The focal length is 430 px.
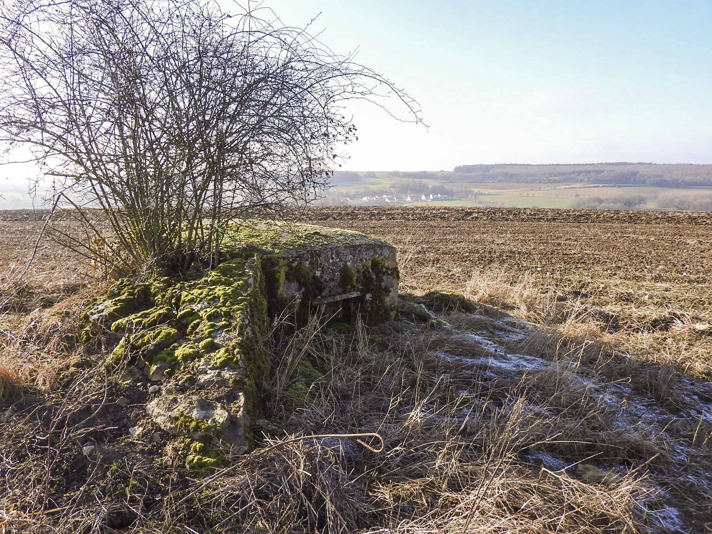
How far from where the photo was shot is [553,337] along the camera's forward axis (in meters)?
4.33

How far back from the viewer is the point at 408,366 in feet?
11.6

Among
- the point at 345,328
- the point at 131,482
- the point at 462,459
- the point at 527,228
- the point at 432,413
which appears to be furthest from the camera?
the point at 527,228

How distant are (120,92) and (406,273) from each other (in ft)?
17.2

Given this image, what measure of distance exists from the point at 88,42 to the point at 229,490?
3.14 metres

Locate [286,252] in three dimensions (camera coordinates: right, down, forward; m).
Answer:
(-0.59, -0.12, 3.61)

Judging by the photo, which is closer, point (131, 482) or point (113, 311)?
point (131, 482)

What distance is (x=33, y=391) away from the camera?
98.0 inches

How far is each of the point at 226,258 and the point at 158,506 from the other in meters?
1.95

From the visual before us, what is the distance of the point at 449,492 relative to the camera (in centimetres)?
213

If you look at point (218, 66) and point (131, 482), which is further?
point (218, 66)

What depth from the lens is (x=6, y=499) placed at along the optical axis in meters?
1.90

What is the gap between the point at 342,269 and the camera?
12.8 feet

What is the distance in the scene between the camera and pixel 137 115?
3.11 metres

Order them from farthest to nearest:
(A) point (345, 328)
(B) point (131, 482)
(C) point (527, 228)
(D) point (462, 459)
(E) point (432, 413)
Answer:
(C) point (527, 228), (A) point (345, 328), (E) point (432, 413), (D) point (462, 459), (B) point (131, 482)

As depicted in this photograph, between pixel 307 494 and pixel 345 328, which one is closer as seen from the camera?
pixel 307 494

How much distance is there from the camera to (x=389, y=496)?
6.88ft

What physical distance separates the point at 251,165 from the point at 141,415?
2.05 meters

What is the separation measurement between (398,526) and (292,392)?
3.66ft

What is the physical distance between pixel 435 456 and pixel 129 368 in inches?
74.1

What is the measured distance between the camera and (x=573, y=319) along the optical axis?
16.1 ft

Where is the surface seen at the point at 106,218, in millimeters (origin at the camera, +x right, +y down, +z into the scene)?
(-2249, -440, 3852)

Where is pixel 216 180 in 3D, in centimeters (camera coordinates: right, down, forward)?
(-112, -70, 344)
